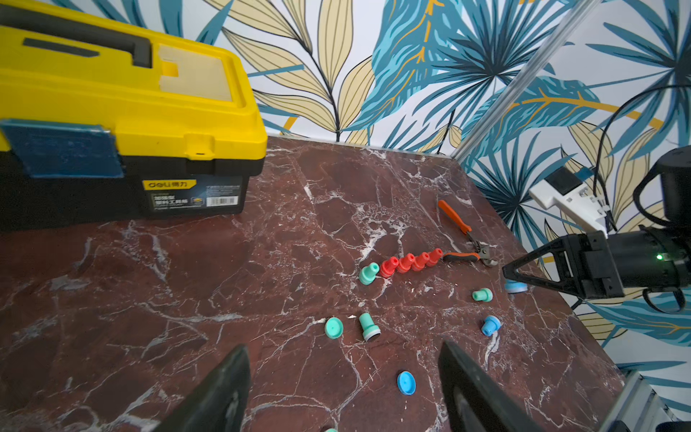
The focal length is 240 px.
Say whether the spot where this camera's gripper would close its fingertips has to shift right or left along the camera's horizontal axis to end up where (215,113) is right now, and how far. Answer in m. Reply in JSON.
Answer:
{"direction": "left", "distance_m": 0.140}

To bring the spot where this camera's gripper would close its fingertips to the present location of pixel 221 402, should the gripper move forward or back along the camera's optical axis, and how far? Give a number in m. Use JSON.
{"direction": "back", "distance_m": 0.021}

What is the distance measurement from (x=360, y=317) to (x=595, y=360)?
61.0 centimetres

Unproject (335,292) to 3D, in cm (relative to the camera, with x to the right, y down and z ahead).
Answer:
(-1.6, 11.9, 39.5)

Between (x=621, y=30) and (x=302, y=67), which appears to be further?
(x=621, y=30)

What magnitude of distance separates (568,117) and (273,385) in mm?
934

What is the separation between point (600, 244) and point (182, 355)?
0.47 metres

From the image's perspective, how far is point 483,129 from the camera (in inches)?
34.33

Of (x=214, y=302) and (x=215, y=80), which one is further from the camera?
(x=214, y=302)

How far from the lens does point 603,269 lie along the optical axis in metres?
0.25

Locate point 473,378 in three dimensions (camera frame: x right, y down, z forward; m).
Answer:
(0.039, 0.046, 0.073)

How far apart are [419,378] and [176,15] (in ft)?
2.13

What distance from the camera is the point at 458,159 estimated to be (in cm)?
95.9

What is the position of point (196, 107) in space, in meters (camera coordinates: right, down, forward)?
(-0.155, -0.104, 0.252)

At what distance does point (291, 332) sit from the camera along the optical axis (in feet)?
1.09

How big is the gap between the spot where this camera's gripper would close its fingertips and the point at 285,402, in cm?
25.6

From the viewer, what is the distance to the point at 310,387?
304 millimetres

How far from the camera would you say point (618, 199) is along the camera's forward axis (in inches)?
23.92

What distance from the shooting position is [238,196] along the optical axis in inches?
14.48

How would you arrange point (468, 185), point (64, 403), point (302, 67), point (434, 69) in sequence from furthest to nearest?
point (468, 185) > point (434, 69) > point (302, 67) > point (64, 403)

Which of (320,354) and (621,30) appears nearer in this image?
(320,354)

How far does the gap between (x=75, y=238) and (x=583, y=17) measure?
1.15 m

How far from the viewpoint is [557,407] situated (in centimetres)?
44.0

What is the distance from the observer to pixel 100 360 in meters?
0.24

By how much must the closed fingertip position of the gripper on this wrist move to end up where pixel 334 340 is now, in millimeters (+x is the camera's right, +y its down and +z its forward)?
(-15, 120, 255)

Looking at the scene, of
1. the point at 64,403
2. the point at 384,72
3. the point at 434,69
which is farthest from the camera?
the point at 434,69

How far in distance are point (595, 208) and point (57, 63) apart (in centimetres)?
57.5
